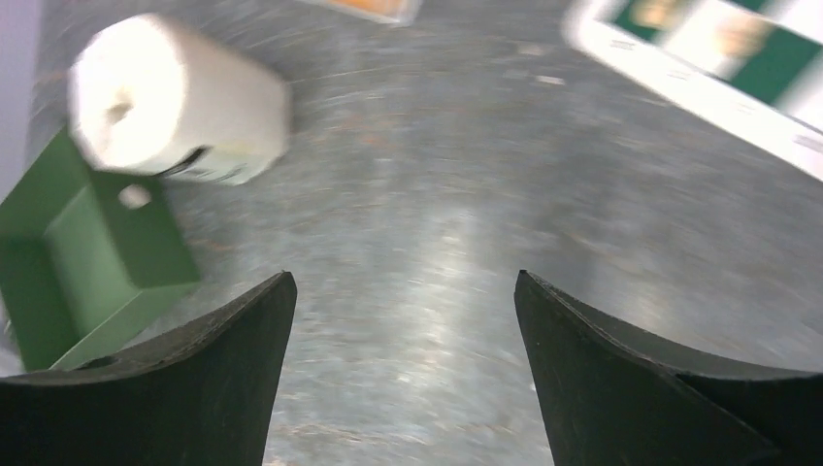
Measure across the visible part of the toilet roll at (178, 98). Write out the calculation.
Physical size ≈ 10.1 cm
Endpoints: (170, 176), (187, 29)
Apparent size = sqrt((187 - 170)^2 + (176 - 29)^2) = 148 px
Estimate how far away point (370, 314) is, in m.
0.32
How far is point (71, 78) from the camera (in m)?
0.47
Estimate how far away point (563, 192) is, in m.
0.27
